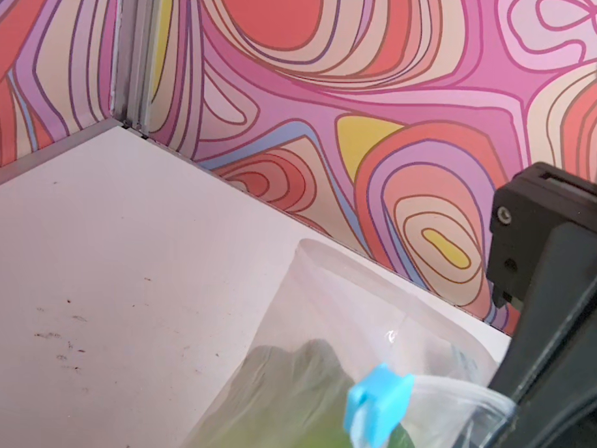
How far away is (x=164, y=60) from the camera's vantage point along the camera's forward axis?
0.704m

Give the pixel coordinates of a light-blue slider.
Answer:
[377,407]

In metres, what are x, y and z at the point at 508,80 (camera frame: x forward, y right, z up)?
(0.512, 0.264, 0.169)

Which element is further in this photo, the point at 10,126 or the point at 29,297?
the point at 10,126

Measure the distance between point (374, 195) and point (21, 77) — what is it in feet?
1.434

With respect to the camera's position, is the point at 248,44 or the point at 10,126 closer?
the point at 10,126

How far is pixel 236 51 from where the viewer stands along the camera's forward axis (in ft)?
2.135

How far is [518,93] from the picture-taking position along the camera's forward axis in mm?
514

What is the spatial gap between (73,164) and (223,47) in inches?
9.28

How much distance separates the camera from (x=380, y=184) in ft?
2.147

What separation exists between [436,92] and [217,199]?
0.329m

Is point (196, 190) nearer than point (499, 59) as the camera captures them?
No

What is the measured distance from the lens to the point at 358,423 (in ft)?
0.283

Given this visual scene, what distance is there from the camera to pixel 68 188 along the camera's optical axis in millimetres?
581

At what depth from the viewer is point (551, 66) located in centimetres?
48.5

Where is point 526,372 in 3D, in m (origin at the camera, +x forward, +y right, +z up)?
(0.098, 0.057, -0.035)

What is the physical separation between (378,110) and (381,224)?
0.171 metres

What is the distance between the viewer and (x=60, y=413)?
39.8 centimetres
